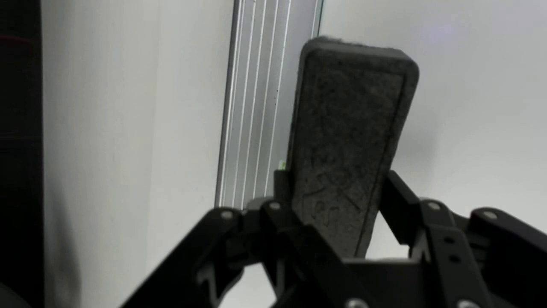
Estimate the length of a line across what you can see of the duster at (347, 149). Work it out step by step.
Actual span ≈ 5.2 cm
Edge pixels: (290, 140), (393, 157)
Span in the image = √((393 - 290)² + (157 - 140)²) = 104 px
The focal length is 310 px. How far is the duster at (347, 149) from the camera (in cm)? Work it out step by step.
Distance from the camera = focal length × actual span / span in the image = 310 × 5.2 / 104 = 15.5 cm
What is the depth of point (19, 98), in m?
0.952
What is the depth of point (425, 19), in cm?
24.3
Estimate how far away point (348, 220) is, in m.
0.172
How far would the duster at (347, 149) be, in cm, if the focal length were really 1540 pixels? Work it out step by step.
Distance from the camera = focal length × actual span / span in the image = 1540 × 5.2 / 104 = 77.0 cm
